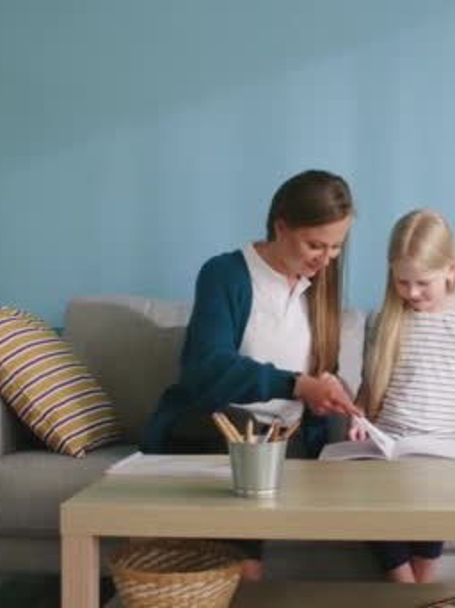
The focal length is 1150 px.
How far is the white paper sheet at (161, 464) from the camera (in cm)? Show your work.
Edge pixels: (109, 466), (231, 469)
Physical span: about 21.9 cm
Span in the image = sqrt((231 - 109)^2 + (469 - 466)^2) = 122 px
Distance from the camera = focal length * physical span / span in the image = 1150 * 21.9 / 122 = 206.4 cm
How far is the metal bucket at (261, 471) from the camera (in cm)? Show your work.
Edge pixels: (228, 452), (286, 452)
Physical span: about 9.1 cm
Span in the image = 286 - 228 = 58 px
Distance from the camera = focal length * physical span / span in the image = 1150 * 9.1 / 58 = 180.4 cm
